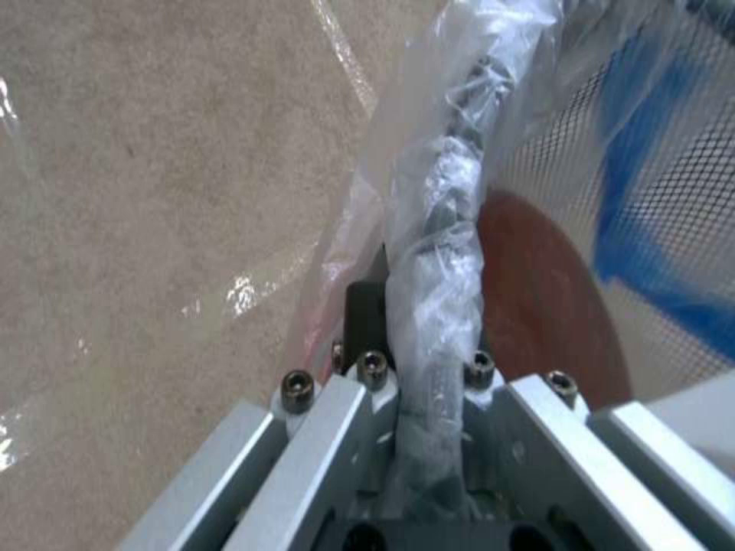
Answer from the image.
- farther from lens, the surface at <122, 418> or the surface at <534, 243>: the surface at <122, 418>
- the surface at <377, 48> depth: 791 millimeters
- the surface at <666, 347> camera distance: 194 millimeters
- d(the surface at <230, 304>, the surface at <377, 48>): 521 millimeters
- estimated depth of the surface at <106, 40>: 540 millimeters
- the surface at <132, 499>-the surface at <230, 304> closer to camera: the surface at <132, 499>
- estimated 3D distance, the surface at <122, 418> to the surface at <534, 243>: 461 millimeters
